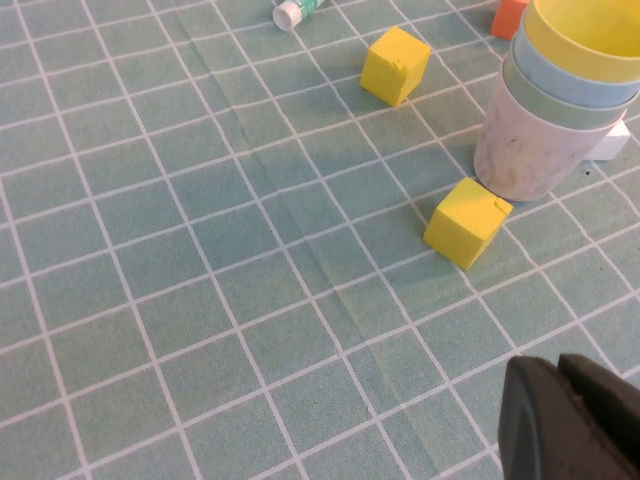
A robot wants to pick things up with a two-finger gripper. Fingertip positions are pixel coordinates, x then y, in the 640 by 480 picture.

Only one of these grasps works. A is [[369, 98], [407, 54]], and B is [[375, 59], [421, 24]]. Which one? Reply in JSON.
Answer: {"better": "A", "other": "finger_hits_object"}

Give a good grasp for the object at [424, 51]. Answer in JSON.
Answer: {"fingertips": [[362, 60], [424, 96]]}

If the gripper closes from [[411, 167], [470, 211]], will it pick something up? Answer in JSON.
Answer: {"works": false, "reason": "finger_hits_object"}

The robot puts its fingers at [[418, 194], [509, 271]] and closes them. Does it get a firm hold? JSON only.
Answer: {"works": true}

